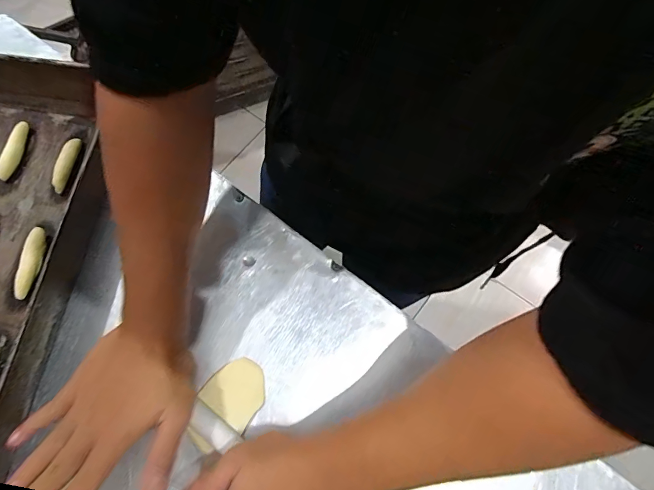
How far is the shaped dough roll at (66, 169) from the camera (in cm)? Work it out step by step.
Edge pixels: (78, 137), (55, 192)
Actual size ≈ 6.4 cm
Size in the image = √((78 - 55)² + (192 - 137)²) = 60 px
Focal length ≈ 400 px
Distance from the camera = focal length × actual size / size in the image = 400 × 6.4 / 60 = 42.7 cm
